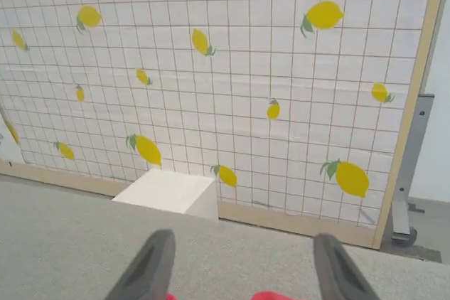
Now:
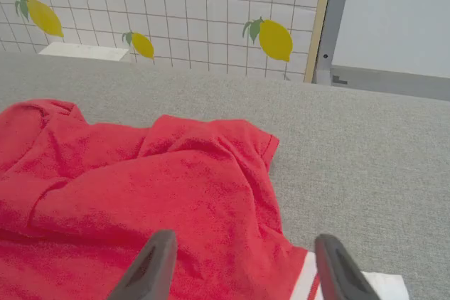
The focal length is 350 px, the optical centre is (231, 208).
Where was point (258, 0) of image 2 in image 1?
[337, 145]
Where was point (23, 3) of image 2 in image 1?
[132, 138]
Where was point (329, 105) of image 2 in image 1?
[415, 294]
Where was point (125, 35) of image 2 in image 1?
[213, 167]
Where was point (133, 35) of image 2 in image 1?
[220, 167]
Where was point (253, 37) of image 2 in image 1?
[330, 175]
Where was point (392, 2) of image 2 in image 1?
out of view
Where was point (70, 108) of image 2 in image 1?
[168, 298]
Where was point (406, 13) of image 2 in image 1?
out of view
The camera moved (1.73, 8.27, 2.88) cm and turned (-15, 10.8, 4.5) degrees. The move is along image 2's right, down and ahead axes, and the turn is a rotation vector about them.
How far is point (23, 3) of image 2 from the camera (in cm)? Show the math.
Same point in image 1: (132, 138)
Lens distortion: too large to triangulate
Depth ≈ 87.5 cm
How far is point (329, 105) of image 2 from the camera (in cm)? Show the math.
Same point in image 1: (415, 294)
Lens distortion: small
Without the rotation = (415, 294) rotated by (15, -10.8, -4.5) degrees = (336, 187)
Shift in y = 187 - 105 = 82 px
Pixels from centre = 187 - 208 = -21 px
Depth = (focal length × move down - pixels from centre × move ahead) / shift = (350 × 8.27 - (-21) × 2.88) / 82 = (2894.5 - (-60.48)) / 82 = 2954.98 / 82 = 36.0 cm
